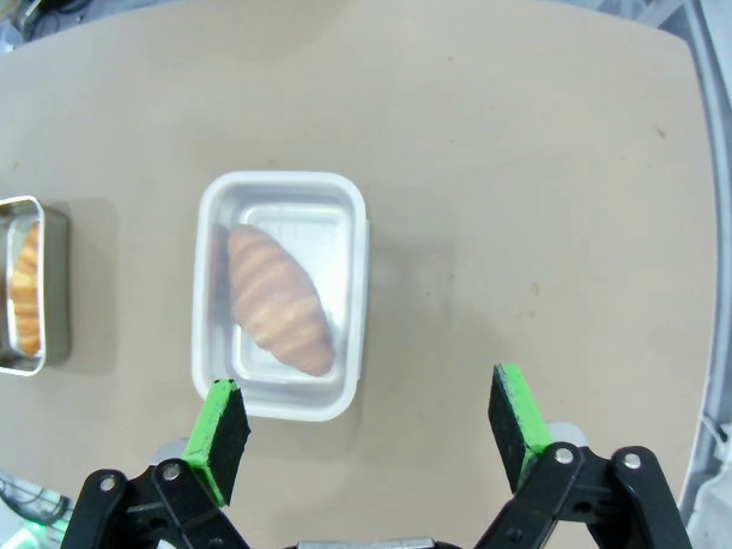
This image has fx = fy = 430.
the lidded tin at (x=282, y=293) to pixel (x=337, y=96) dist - 19.2 cm
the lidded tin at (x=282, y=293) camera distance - 34.8 cm
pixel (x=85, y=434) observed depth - 39.5 cm
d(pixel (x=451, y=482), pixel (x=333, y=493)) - 11.4 cm
